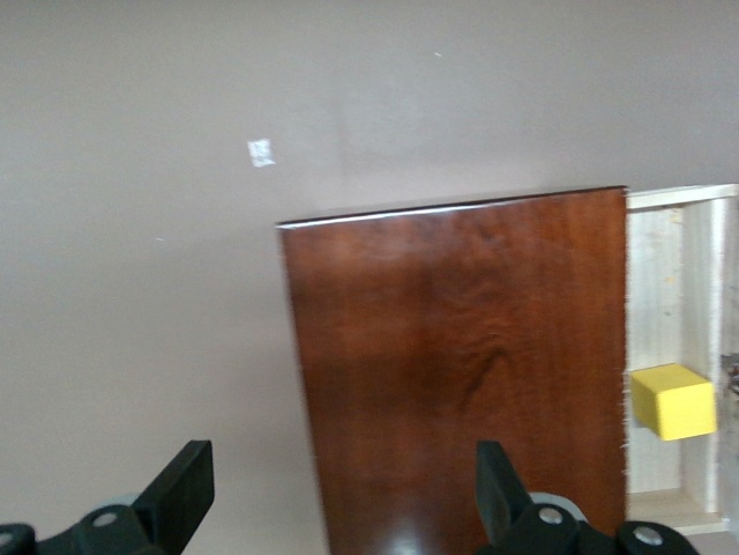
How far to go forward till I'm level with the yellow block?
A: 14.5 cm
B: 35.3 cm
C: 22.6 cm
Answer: C
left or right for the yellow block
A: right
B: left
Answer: A
